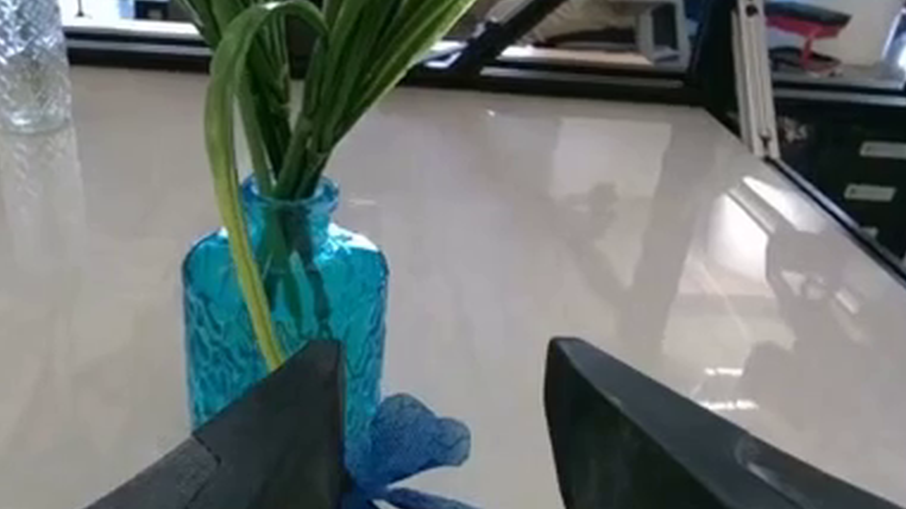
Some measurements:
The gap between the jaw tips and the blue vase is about 0.126 m.
